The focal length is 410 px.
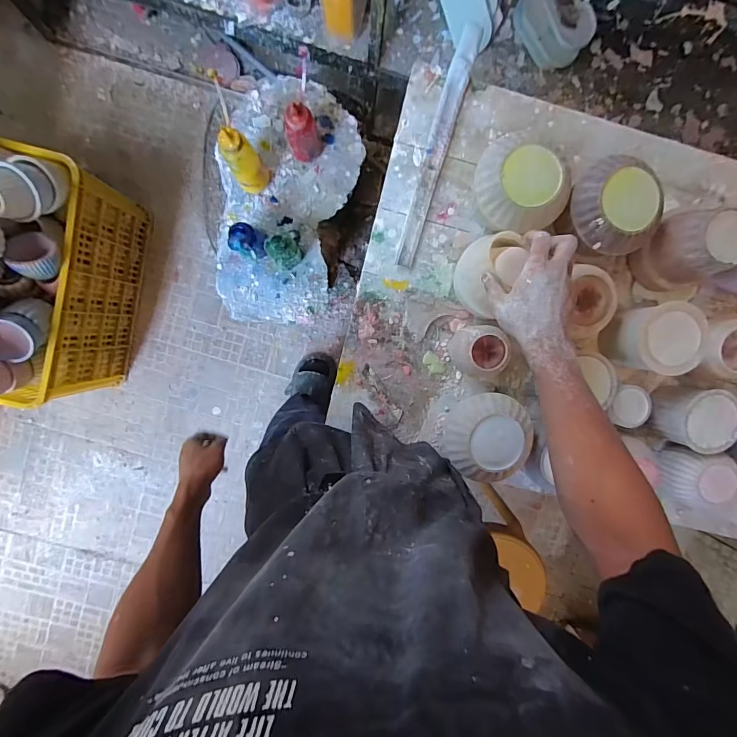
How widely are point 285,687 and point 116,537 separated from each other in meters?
1.53

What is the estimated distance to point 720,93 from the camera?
1.03 metres

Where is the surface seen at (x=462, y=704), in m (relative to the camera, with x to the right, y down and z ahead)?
(0.047, 0.168, 0.197)

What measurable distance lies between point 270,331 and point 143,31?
954 millimetres

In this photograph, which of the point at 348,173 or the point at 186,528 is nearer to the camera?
the point at 186,528

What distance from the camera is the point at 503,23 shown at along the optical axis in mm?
993

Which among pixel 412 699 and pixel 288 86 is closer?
pixel 412 699

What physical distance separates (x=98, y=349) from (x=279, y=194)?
0.70m

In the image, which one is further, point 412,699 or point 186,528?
point 186,528

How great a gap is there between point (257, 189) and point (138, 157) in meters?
0.64

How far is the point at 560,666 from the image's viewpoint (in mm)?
232

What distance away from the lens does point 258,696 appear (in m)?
0.20

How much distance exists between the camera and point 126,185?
131.4cm

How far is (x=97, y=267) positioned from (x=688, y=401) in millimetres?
1330

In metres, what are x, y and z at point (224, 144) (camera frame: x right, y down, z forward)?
(-0.272, -0.421, 0.787)

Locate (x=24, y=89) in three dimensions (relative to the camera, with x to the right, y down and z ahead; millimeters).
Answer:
(-1069, -864, 1305)

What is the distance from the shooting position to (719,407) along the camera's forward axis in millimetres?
583

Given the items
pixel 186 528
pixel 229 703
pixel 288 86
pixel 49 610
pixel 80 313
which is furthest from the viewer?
pixel 49 610

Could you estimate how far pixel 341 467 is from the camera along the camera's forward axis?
47.9 cm

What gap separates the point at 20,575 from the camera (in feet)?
4.54

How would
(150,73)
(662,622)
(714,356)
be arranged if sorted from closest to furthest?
1. (662,622)
2. (714,356)
3. (150,73)

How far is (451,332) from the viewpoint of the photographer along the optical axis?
652 mm

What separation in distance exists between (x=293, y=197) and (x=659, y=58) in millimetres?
954
